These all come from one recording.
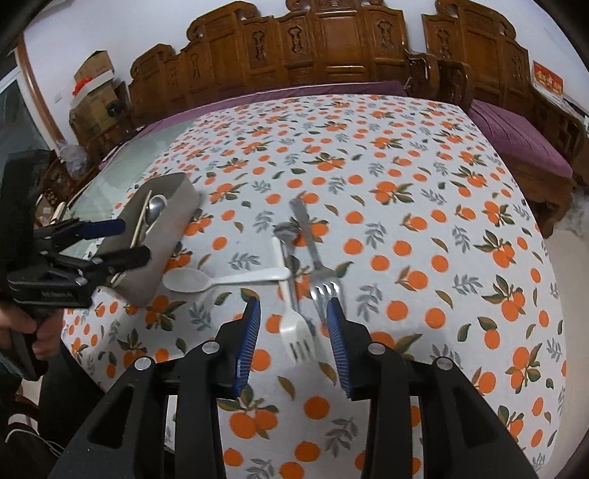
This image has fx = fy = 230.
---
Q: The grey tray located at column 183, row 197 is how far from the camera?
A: 30.6 centimeters.
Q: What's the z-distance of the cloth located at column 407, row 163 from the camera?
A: 31.6 centimeters.
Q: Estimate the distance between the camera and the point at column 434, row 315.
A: 17.7 centimeters.
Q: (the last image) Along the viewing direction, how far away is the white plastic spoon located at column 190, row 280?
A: 25.6 centimeters.
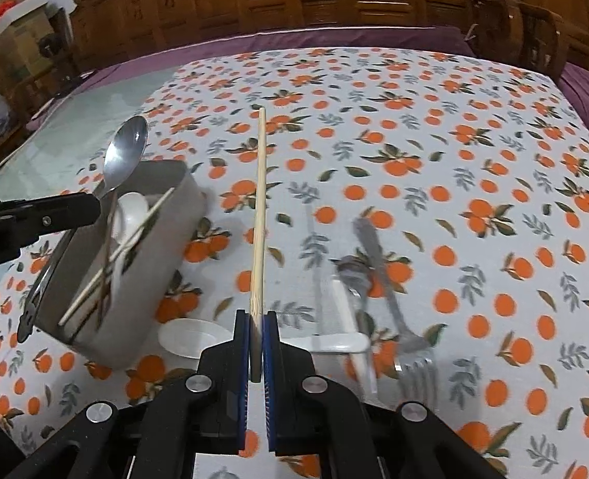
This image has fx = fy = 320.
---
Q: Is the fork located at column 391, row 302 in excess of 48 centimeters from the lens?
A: No.
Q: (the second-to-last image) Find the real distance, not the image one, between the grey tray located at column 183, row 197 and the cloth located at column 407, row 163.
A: 34.4 centimeters.
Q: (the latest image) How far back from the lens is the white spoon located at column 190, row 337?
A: 24.0 centimeters.
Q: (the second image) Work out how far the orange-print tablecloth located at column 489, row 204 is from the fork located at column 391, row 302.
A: 15.5 centimeters.
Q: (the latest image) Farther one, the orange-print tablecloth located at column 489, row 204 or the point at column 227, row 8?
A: The point at column 227, row 8.
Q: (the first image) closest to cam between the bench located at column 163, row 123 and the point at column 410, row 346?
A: The point at column 410, row 346.
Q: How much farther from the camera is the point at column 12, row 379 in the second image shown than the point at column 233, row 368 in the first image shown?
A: 15.5 centimeters.
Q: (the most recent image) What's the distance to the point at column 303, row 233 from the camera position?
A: 28.9 centimeters.
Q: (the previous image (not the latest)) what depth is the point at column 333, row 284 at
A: 20.4 centimeters.
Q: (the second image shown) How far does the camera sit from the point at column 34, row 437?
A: 18.2 centimeters.
